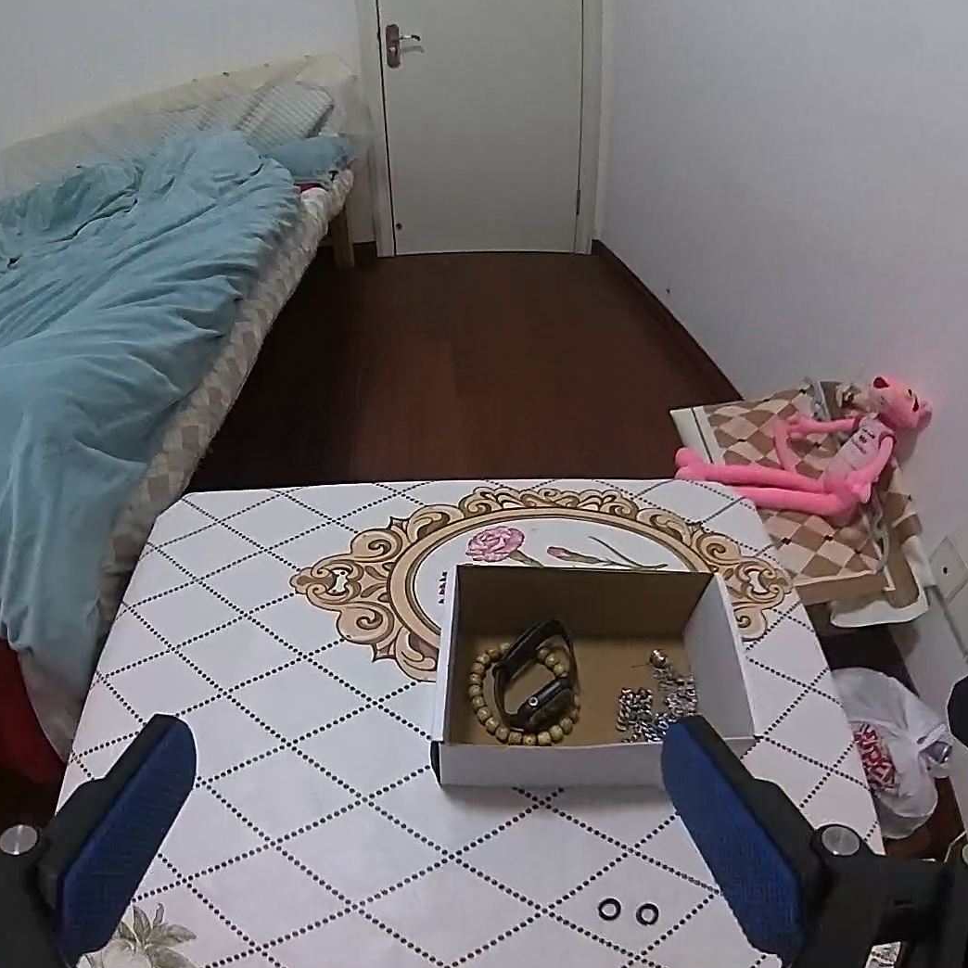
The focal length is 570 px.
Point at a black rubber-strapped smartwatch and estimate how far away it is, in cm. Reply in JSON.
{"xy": [547, 703], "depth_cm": 32.8}
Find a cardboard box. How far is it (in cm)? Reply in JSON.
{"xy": [618, 616], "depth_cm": 37.5}
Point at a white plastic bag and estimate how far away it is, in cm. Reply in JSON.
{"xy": [897, 745], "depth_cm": 53.3}
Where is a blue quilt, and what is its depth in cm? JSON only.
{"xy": [27, 351], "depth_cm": 43.4}
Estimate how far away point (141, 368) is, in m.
0.509
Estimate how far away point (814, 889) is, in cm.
5.6
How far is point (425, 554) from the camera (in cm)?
45.5
